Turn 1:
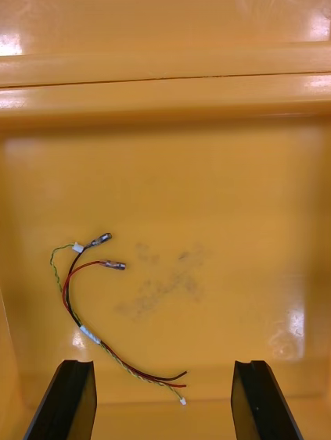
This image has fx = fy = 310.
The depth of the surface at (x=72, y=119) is 18.1 centimeters.
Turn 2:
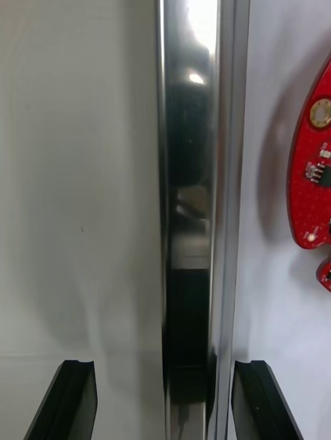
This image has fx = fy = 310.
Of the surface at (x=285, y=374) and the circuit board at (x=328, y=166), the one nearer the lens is the circuit board at (x=328, y=166).
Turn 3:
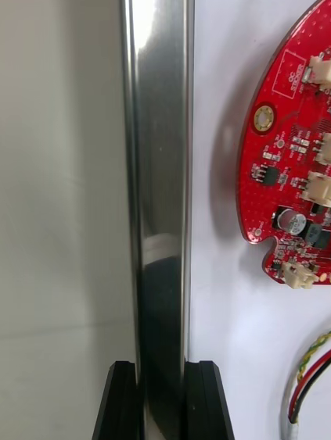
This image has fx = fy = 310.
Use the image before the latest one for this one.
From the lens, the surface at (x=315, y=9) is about 7.3 centimeters away.
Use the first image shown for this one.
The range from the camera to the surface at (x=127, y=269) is 26.6 centimeters.
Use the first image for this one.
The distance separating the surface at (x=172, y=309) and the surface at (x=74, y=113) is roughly 18.4 centimeters.
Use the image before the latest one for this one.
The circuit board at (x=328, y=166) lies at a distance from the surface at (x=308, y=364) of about 7.6 centimeters.
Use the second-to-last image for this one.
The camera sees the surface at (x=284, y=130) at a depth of 8.3 centimeters.
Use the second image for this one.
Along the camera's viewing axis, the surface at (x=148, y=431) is 12.3 centimeters out.
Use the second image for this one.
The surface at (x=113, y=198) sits 9.0 centimeters from the camera.
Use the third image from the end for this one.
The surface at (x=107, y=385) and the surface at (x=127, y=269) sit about 12.6 centimeters from each other.
